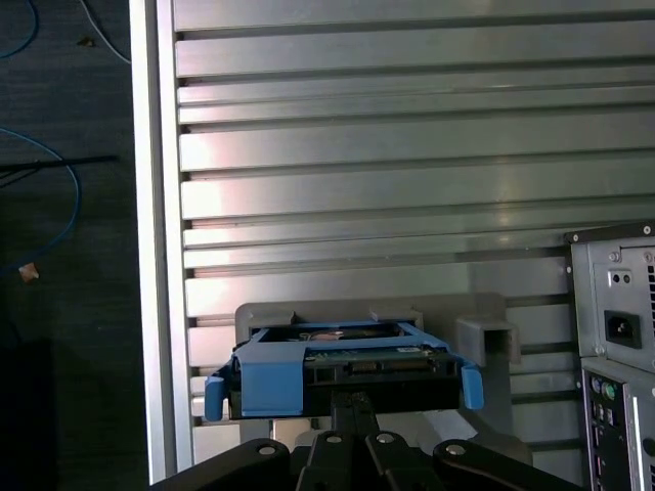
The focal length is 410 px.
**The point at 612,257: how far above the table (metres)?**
Approx. 0.038 m.

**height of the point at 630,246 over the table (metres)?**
Approx. 0.054 m.

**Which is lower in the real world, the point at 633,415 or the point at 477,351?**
The point at 477,351.

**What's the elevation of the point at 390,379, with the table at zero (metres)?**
Approx. 0.154 m.

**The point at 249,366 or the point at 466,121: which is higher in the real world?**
The point at 249,366.

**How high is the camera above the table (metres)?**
Approx. 0.330 m.

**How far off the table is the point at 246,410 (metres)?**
Approx. 0.160 m.

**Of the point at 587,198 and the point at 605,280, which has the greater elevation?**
The point at 605,280.

